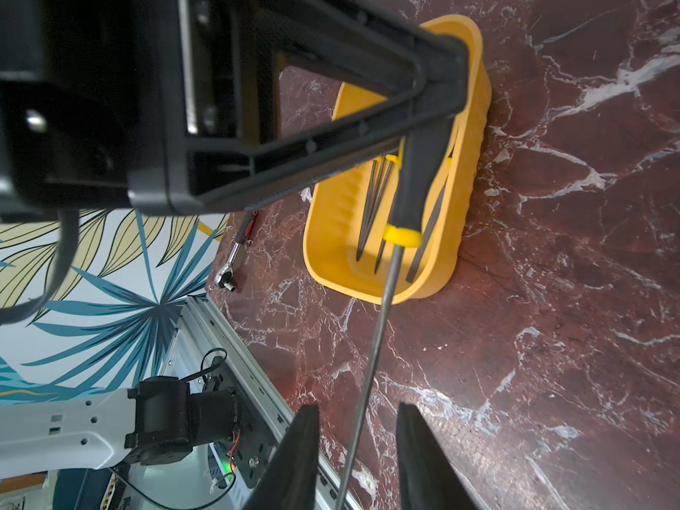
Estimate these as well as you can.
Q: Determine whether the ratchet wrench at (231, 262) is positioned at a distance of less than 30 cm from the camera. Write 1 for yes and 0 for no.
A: 0
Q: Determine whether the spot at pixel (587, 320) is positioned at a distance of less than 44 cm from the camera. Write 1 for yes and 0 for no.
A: 1
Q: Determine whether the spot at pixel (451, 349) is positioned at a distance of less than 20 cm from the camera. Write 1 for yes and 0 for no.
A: 0
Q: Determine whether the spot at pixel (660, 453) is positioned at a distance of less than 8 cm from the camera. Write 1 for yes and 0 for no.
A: 0
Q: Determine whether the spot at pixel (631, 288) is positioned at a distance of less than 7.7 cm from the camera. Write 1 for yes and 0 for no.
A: 0
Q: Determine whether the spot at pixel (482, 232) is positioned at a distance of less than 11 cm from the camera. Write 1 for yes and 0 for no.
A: 0
